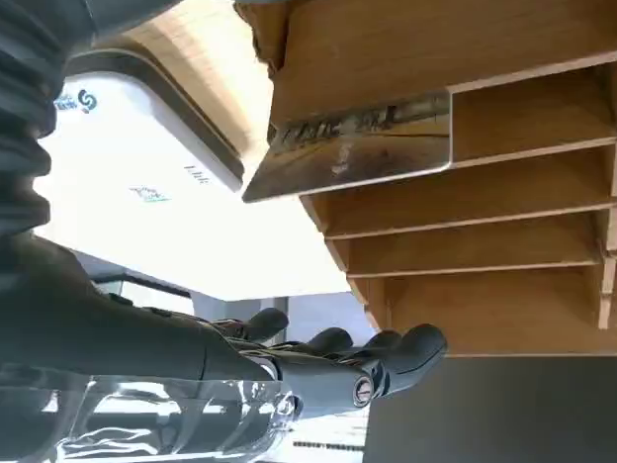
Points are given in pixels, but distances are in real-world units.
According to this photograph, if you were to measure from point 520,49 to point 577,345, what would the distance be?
141 millimetres

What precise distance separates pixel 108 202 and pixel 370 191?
25.1 cm

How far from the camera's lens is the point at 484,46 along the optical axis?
0.12 metres

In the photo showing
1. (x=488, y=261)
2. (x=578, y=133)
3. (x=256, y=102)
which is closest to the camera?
(x=578, y=133)

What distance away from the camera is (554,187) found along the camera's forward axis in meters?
0.14

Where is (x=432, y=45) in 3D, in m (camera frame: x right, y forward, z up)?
(0.036, 0.122, 0.054)

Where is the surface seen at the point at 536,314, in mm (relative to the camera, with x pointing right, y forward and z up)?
(109, 197, -40)

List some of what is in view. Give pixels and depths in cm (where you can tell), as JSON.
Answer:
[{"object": "rack", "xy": [532, 203], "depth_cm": 14.2}, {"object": "card", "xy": [354, 143], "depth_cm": 11.5}, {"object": "sensor", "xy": [166, 213]}]

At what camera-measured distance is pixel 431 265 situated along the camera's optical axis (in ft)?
0.58

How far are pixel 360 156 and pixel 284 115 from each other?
41 millimetres

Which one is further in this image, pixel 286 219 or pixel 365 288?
pixel 286 219

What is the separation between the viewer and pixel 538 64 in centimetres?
10.6

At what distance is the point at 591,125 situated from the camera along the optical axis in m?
0.12

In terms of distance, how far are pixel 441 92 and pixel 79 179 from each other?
0.27 meters

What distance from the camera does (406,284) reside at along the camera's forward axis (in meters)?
0.23

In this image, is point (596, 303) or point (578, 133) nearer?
point (578, 133)

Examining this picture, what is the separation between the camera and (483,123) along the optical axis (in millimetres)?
135

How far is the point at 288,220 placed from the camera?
0.41 metres
